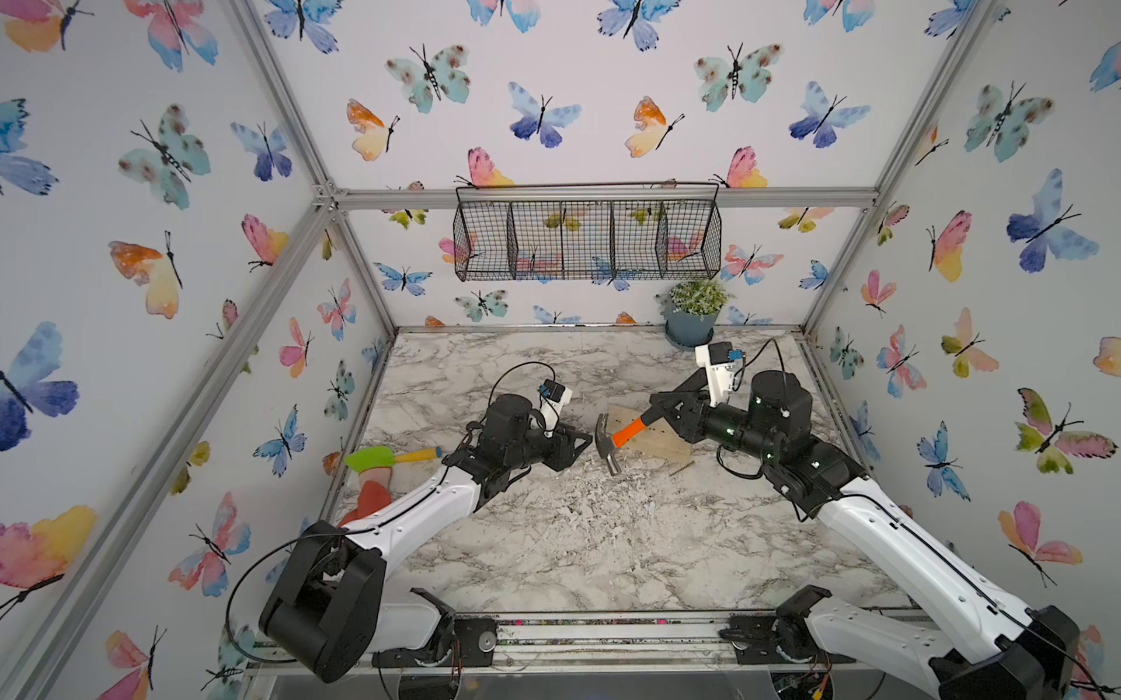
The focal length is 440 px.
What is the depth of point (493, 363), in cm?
116.3
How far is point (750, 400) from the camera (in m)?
0.56
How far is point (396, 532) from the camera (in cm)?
47.8
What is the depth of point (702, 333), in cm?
118.0
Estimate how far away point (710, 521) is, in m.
0.89
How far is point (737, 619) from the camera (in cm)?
77.7
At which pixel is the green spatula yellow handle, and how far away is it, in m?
(365, 459), 0.991 m
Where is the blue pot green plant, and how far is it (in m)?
(690, 308), 1.098 m
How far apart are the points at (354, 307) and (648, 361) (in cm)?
76.5
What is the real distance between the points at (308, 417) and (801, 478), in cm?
89.8
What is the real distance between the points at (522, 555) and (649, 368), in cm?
55.4
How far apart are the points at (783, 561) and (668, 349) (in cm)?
56.6
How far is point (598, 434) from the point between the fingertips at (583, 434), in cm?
5.9
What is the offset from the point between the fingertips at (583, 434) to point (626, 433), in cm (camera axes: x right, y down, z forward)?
7.2, -1.5, -9.4
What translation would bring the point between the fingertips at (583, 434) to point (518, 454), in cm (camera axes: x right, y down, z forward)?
-10.5, 1.2, -13.3
